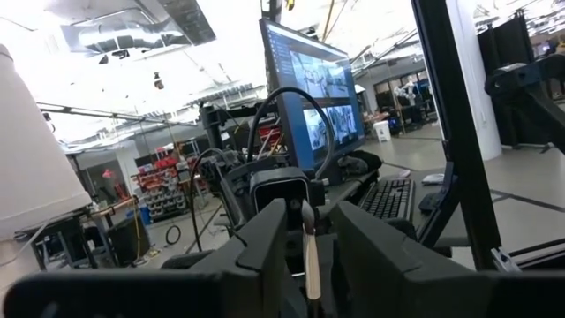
[request] Which one is deeper in the image, point 320,126 or point 289,176?
[reply] point 320,126
[request] If you measured straight from point 289,176 to point 520,58 with a ruler, what would you get? (Unit: centimeters)
[reply] 463.8 centimeters
[request] Kindly provide the distance between point 368,253 and point 421,200. (Unit: centimeters)
[reply] 82.2 centimeters
[request] Check: point 368,253 nearer than 10 centimeters to camera?
[reply] yes
[request] between point 320,199 and point 421,200 which is further from camera
[reply] point 421,200
